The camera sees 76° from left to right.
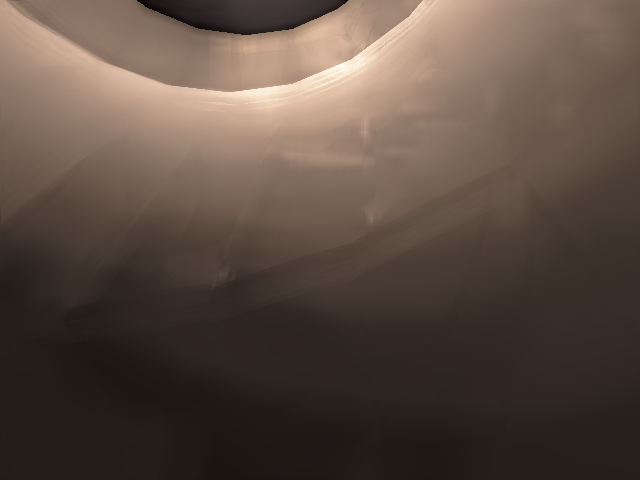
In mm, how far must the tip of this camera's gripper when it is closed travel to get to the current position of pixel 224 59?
143

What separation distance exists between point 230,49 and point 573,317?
0.250 metres

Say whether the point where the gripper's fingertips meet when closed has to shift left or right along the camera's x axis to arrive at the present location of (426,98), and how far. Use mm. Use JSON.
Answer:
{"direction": "right", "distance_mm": 21}

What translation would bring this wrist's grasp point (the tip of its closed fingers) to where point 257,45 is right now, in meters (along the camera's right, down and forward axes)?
(-0.032, -0.105, 0.108)

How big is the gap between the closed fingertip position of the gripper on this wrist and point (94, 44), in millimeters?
148

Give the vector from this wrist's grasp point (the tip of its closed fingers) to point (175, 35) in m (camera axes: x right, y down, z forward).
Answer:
(-0.077, -0.106, 0.099)

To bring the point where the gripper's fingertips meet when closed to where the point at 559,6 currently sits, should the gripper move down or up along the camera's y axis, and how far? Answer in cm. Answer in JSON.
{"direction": "up", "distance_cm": 1.7}

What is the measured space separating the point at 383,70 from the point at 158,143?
0.058 meters

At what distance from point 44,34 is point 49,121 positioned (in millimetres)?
79

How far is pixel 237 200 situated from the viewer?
6.5cm

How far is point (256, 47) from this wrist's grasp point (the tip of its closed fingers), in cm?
15.2

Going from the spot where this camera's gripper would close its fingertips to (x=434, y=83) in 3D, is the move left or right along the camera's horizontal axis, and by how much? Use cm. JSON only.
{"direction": "right", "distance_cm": 2.3}

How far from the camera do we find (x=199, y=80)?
8.40 inches

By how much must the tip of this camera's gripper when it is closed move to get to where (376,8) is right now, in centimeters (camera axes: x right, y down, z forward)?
(3.5, -11.4, 8.6)

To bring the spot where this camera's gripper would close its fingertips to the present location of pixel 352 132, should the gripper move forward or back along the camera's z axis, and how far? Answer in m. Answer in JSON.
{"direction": "back", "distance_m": 0.057}

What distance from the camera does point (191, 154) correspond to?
92mm

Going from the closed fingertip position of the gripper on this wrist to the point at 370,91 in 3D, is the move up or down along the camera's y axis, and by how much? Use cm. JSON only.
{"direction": "up", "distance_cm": 2.4}

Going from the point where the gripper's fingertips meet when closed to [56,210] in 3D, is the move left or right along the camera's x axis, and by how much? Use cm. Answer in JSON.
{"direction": "left", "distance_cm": 3.6}

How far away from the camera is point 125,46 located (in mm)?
207

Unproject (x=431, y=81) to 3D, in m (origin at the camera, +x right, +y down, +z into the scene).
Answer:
(0.019, -0.026, 0.068)
